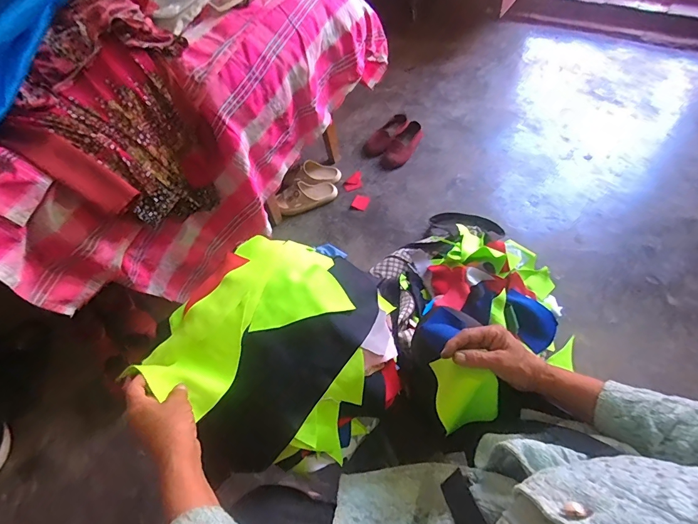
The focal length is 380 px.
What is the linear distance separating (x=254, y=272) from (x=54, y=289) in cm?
43.9

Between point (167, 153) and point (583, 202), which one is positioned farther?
point (583, 202)

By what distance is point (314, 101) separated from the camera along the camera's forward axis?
97.3 cm

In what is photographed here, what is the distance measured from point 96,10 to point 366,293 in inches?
30.15

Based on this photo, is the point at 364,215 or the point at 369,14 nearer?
the point at 369,14

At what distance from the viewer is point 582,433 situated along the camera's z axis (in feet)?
1.40

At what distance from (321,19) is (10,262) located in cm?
82.5

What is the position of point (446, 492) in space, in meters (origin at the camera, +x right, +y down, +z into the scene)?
(0.113, 0.267, 0.442)

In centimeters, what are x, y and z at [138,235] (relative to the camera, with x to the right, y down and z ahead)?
(-45.8, -5.7, 83.1)

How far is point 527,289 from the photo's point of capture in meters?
1.01

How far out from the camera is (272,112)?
898mm

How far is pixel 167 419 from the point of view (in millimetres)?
398

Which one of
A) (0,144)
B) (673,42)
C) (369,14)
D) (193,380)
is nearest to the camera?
(193,380)

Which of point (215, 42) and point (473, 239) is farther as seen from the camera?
point (473, 239)

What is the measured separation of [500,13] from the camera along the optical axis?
190.1cm

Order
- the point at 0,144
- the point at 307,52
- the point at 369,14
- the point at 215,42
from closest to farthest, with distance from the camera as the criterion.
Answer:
the point at 0,144, the point at 215,42, the point at 307,52, the point at 369,14

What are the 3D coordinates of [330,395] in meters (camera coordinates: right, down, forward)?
(-0.025, 0.179, 0.513)

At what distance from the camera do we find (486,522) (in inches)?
14.63

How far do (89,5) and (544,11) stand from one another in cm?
198.7

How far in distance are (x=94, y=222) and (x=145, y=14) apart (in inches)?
17.83

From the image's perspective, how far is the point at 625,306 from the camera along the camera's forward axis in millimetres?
1016

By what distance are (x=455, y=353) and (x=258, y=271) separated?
1.019ft

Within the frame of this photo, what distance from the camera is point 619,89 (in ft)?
5.10
